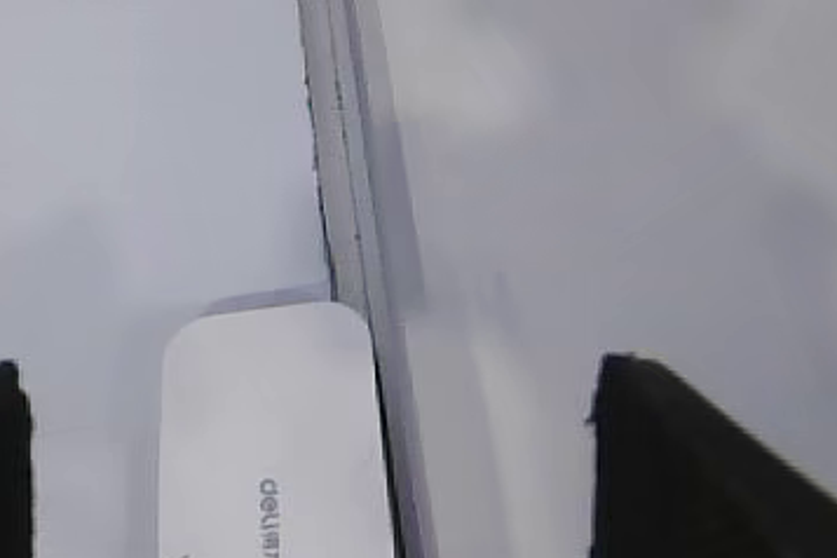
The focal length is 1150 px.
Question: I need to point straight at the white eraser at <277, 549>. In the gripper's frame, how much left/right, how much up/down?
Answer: 0.5 cm left, 12.7 cm down

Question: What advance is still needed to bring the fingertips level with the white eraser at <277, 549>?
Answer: 12.6 cm

